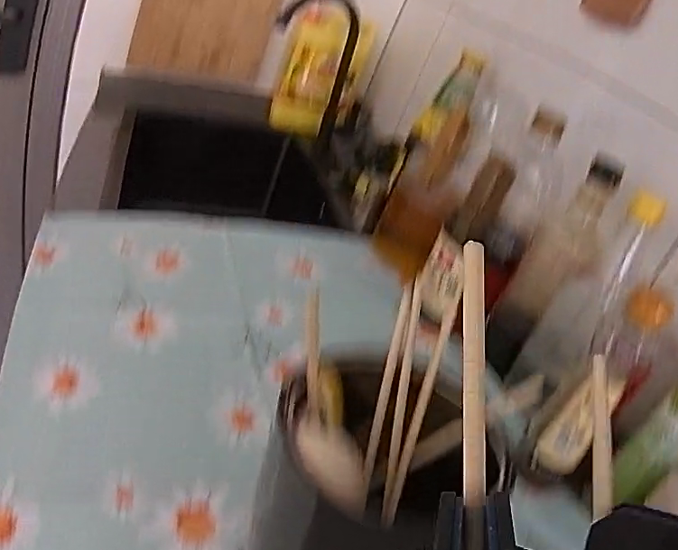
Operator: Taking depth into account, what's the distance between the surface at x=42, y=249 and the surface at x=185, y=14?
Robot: roughly 57.7 cm
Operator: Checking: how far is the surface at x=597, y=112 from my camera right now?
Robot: 54.0 cm or so.
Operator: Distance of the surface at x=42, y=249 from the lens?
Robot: Around 53.2 cm.
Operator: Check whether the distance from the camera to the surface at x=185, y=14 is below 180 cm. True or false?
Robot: True
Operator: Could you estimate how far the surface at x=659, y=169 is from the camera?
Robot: It's 45.9 cm away.
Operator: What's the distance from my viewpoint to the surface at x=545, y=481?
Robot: Estimated at 42.5 cm.
